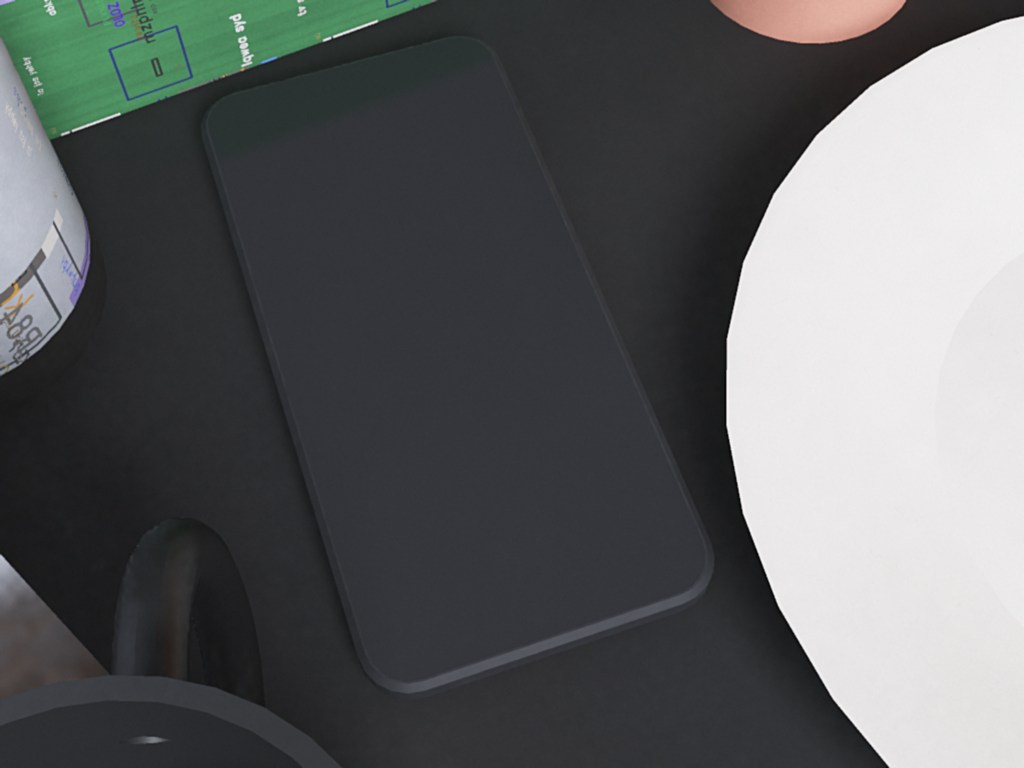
- What depth does the camera see the point at (554,462) at?
- 29.2 cm
- Let me know the depth of the point at (642,546).
- 28.3 cm
- Checking: how far is the point at (880,295) from the point at (169,2)?
- 17.5 cm
- Find the depth of the point at (456,663).
- 27.2 cm
